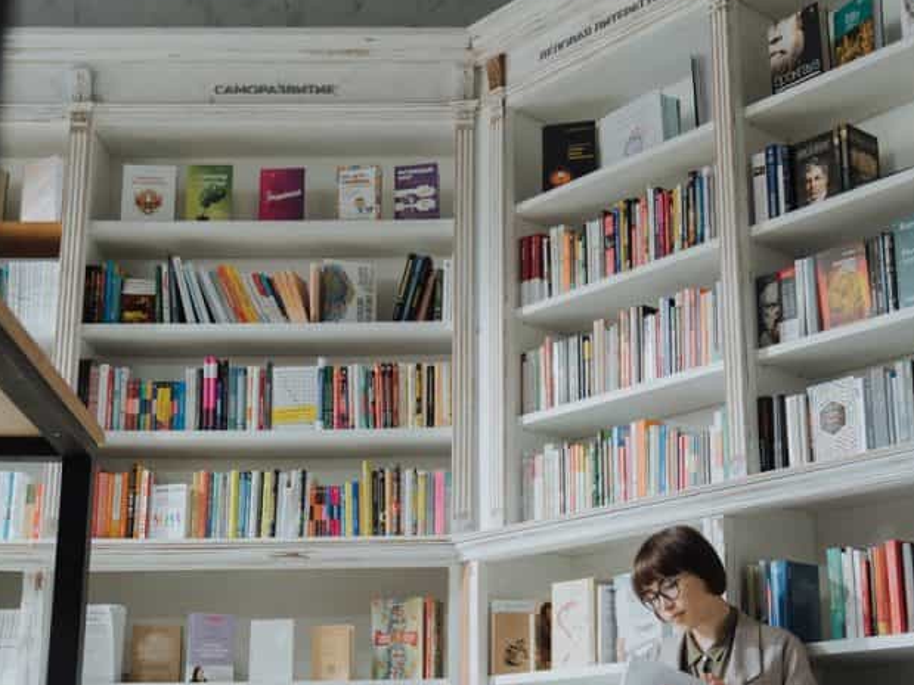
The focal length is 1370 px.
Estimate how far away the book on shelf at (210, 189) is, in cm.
487.5
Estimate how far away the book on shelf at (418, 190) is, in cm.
484.8
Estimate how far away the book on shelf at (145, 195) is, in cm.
480.9
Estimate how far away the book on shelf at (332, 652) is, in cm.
449.6
